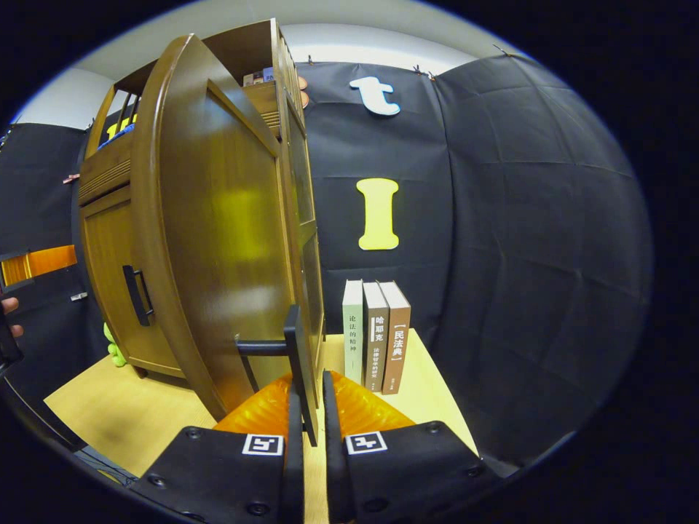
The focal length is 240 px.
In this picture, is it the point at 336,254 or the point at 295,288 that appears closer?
the point at 295,288

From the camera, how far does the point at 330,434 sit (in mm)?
66

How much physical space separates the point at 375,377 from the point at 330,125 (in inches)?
38.18

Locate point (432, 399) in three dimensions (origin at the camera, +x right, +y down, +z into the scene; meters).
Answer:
(0.218, 0.364, 0.447)

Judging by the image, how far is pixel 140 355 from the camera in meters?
0.382

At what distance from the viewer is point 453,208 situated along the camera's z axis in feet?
3.072

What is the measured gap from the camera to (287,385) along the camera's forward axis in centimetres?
11.0

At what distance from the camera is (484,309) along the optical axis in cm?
82.2

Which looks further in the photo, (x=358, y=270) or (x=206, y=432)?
(x=358, y=270)

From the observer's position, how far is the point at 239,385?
11.2 cm

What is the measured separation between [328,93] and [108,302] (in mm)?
1135

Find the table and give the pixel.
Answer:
(130, 415)

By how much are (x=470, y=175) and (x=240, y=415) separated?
3.403 ft

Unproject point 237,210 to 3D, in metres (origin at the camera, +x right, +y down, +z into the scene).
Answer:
(-0.078, -0.042, 0.147)

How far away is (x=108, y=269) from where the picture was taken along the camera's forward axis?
304 millimetres

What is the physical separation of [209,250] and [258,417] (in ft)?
0.316

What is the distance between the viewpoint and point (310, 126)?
76.7 centimetres

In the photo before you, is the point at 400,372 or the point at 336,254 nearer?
the point at 400,372
